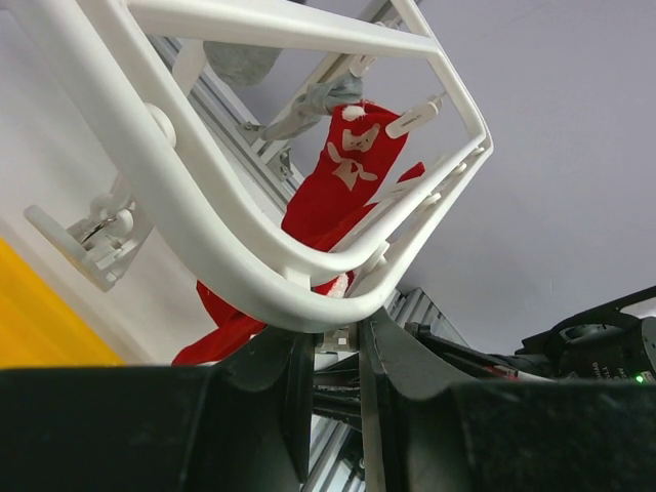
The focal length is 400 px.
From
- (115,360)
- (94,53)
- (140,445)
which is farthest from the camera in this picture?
(115,360)

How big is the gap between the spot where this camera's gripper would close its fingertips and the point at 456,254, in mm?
679

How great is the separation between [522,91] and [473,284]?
368mm

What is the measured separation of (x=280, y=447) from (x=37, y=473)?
0.124 feet

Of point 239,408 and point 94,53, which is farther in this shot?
point 94,53

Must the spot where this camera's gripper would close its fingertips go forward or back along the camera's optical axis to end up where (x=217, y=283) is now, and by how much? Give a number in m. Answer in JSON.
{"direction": "back", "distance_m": 0.065}

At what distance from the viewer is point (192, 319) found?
506mm

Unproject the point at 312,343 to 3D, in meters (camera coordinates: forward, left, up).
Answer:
(0.105, 0.006, -0.026)

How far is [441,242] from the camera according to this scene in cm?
78.6

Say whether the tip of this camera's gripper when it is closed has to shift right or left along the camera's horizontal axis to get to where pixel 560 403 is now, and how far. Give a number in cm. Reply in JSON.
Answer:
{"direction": "right", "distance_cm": 1.7}

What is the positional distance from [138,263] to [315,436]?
0.33 meters

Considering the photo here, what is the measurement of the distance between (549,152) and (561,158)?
20mm

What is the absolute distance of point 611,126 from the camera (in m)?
0.58

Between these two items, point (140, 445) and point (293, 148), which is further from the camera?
point (293, 148)

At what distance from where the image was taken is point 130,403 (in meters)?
0.03

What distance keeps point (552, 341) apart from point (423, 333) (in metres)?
0.11

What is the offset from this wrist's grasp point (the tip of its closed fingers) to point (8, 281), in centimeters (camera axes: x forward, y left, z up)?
(21.8, 30.2, -1.3)

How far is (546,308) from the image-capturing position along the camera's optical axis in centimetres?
75.8

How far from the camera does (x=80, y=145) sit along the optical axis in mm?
514

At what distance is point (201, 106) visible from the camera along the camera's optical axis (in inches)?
26.61

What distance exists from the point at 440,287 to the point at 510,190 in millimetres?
254

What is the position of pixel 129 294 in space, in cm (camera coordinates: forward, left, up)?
(46.9, 24.0, -5.7)

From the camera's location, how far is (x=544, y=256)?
711 mm

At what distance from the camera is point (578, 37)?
21.50 inches

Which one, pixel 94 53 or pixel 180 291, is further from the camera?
pixel 180 291

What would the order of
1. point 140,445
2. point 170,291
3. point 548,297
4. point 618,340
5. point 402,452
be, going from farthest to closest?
1. point 548,297
2. point 170,291
3. point 618,340
4. point 402,452
5. point 140,445

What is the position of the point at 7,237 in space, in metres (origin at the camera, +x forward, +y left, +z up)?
(0.415, 0.342, 0.010)
